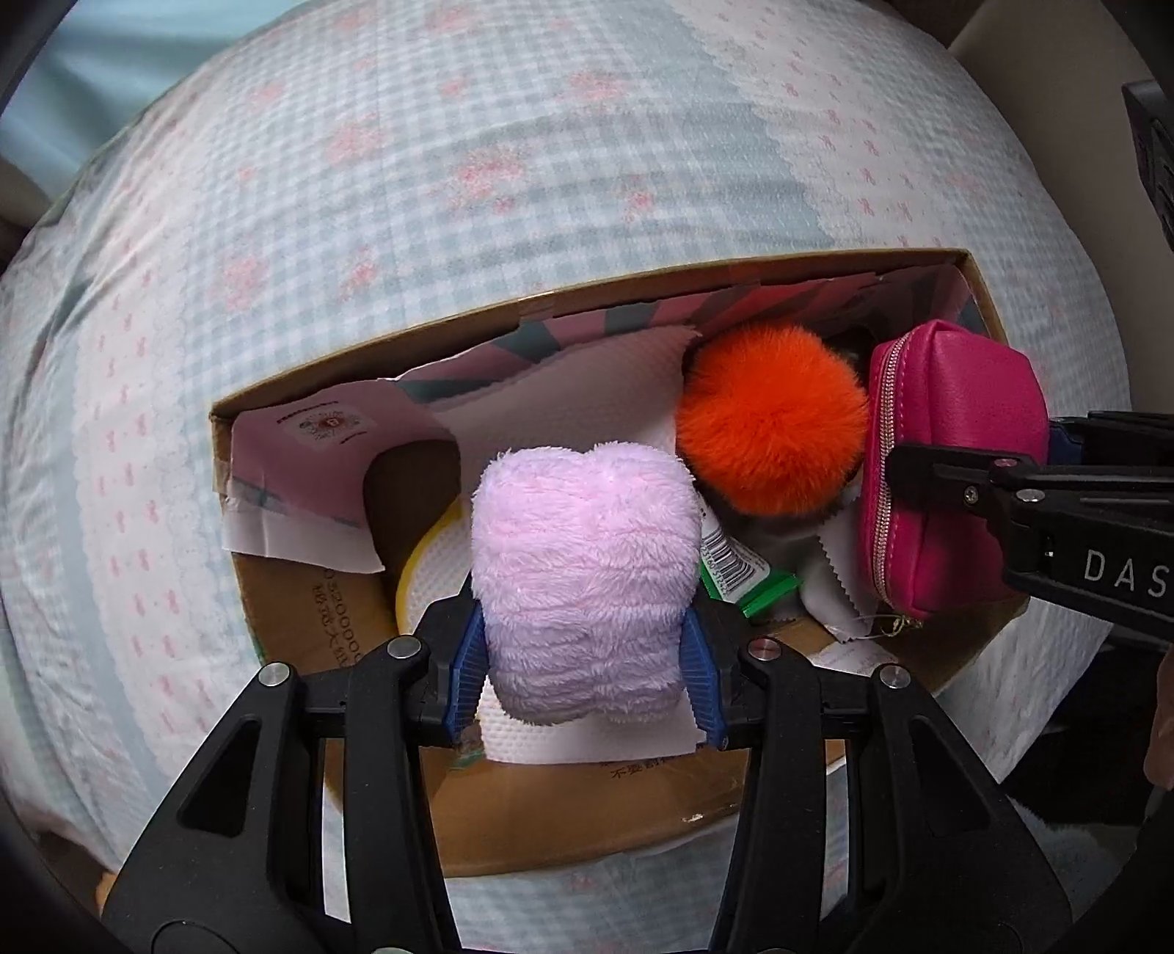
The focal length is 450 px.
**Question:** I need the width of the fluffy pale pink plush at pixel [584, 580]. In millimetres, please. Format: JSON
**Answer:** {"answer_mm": 49}

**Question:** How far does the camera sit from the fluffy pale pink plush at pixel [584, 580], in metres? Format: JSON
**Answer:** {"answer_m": 0.087}

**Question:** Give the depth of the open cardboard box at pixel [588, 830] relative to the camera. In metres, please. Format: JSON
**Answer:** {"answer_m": 0.111}

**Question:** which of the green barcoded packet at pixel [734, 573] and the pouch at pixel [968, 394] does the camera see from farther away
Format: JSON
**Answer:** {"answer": "green barcoded packet"}

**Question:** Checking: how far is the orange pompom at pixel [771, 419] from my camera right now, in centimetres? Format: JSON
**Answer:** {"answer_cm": 14.0}

